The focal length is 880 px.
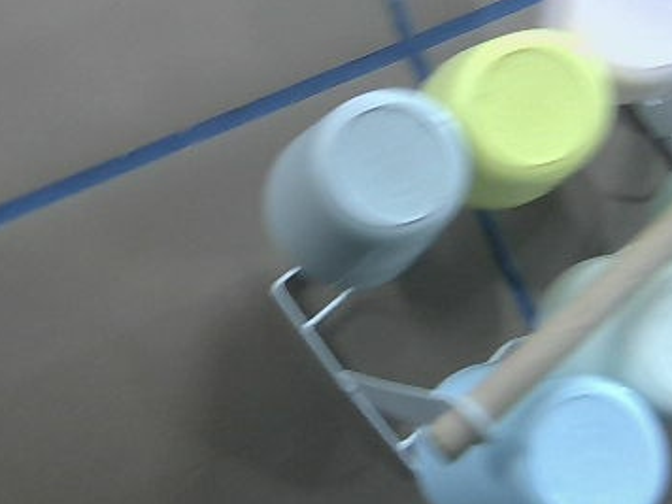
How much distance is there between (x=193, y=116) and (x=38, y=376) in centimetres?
14.9

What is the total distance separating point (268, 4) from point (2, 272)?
0.625 feet

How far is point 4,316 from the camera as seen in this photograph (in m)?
0.411

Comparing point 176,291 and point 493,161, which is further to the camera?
point 176,291

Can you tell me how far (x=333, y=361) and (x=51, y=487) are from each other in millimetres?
149

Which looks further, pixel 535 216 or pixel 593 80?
pixel 535 216

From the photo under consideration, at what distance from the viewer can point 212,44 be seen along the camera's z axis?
0.439 m

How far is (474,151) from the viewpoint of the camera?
33.5cm

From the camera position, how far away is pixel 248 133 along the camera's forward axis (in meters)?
0.442

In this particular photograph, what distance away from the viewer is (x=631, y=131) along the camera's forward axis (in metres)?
0.486

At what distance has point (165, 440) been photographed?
428 mm

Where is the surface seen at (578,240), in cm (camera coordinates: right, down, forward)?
(12.6, -0.7, 47.9)

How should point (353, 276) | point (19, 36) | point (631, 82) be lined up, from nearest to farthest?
1. point (353, 276)
2. point (631, 82)
3. point (19, 36)

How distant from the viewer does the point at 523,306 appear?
472mm

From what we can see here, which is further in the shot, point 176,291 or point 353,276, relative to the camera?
point 176,291

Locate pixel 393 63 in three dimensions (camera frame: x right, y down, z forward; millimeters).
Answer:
(30, -99, 461)

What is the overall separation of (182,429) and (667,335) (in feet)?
0.738

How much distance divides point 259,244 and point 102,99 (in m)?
0.107

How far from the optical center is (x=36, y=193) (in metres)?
0.416

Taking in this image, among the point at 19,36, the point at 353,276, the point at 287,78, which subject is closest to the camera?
the point at 353,276

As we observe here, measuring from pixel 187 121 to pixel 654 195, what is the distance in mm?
248

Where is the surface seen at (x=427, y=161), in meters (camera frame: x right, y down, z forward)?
(0.031, -0.031, 0.305)

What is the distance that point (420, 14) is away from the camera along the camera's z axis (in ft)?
1.527
